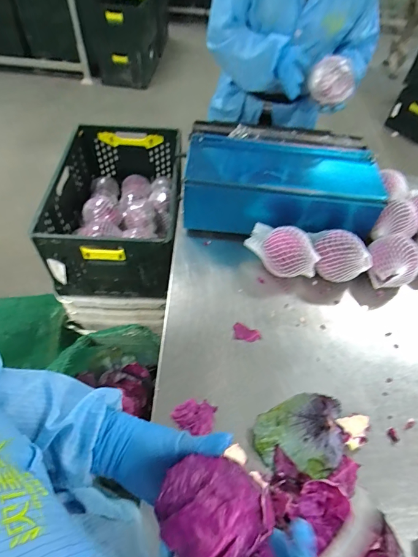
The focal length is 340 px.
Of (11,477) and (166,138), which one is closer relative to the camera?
(11,477)

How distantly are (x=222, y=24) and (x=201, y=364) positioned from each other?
1006 millimetres

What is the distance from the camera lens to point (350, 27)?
42.74 inches

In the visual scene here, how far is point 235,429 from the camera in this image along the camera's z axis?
63.3 cm

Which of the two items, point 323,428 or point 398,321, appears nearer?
point 323,428

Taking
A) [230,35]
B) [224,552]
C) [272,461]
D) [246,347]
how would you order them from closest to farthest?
1. [224,552]
2. [272,461]
3. [246,347]
4. [230,35]

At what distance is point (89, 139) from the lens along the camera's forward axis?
51.30 inches

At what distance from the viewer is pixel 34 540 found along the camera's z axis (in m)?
0.20

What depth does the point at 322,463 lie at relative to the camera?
604 mm

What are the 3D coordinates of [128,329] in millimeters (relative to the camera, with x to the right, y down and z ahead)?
(-203, 129, 862)

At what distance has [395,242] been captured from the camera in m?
0.81

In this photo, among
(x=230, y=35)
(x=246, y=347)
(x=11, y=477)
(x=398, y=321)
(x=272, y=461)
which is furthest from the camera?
(x=230, y=35)

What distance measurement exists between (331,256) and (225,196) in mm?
295

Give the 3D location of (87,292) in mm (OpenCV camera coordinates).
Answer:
(-408, 47, 1154)

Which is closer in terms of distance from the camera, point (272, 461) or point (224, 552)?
point (224, 552)

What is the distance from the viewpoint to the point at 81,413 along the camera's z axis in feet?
1.20

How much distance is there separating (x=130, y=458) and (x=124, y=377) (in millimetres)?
572

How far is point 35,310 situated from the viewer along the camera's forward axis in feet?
4.35

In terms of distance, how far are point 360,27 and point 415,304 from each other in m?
0.90

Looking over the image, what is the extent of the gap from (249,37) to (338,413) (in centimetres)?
107.4

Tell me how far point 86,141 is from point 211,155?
0.64m

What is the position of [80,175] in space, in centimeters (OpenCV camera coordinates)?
(-50.5, -40.6, 134.5)

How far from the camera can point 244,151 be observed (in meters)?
0.92
